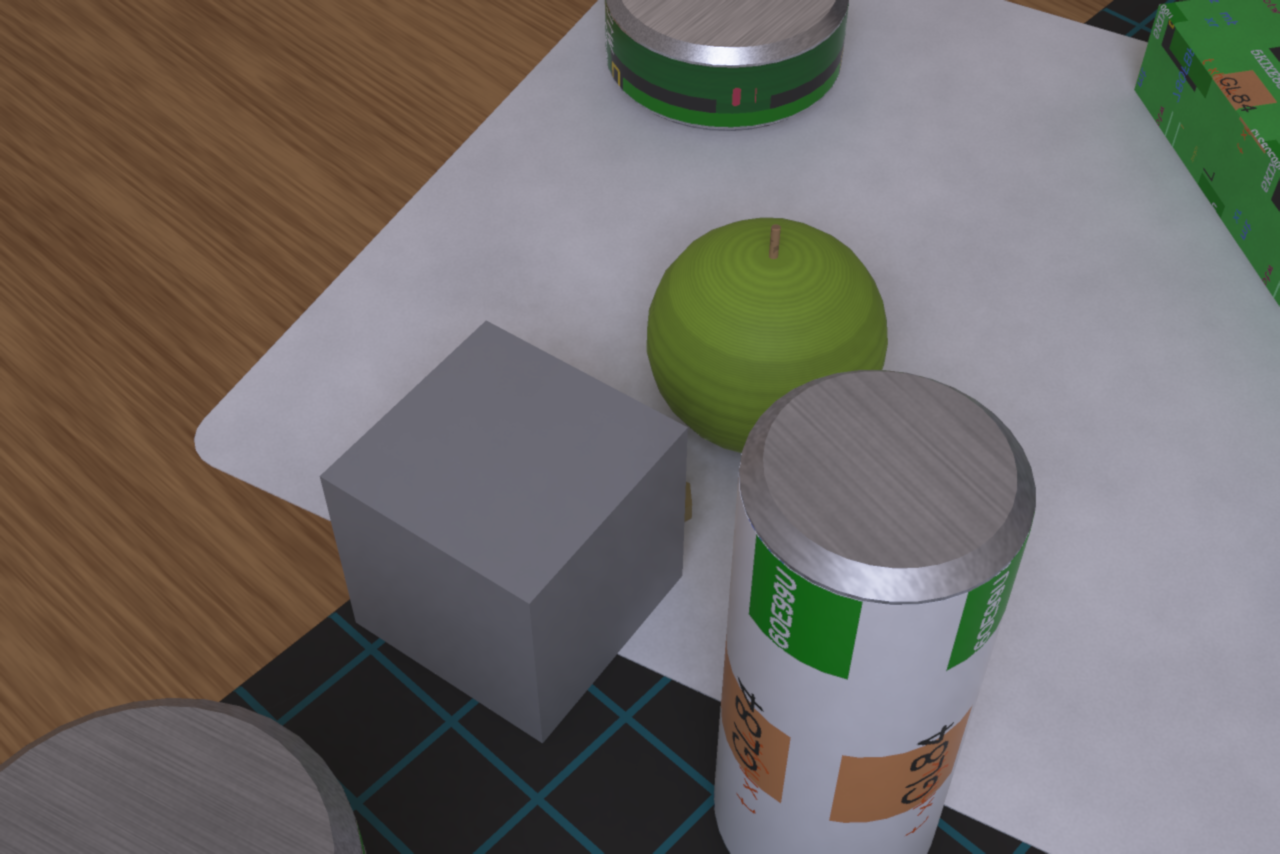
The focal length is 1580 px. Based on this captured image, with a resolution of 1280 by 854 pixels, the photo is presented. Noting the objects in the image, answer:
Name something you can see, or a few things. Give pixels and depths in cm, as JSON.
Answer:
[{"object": "can", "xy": [862, 610], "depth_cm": 27.0}]

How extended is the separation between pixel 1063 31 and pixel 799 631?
0.38 m

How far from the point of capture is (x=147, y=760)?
0.886ft

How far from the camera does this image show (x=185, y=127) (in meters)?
1.74

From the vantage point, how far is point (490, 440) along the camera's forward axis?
0.38 meters

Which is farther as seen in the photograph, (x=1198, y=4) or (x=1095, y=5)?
(x=1095, y=5)

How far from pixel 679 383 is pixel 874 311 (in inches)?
2.20

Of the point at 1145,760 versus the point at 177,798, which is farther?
the point at 1145,760

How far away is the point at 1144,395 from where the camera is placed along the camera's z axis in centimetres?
47.0

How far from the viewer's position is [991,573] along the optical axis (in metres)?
0.27

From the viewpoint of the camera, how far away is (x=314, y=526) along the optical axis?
4.561ft

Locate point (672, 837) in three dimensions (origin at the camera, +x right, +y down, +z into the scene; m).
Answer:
(0.008, 0.099, 0.379)

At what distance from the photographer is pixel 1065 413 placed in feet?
1.53

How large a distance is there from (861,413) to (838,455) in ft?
0.04

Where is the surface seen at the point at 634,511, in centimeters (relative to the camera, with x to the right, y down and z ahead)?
(-0.1, 2.0, 37.6)

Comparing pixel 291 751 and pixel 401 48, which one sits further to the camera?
pixel 401 48

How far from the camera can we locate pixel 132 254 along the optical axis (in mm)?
1613

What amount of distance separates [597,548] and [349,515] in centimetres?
6.0
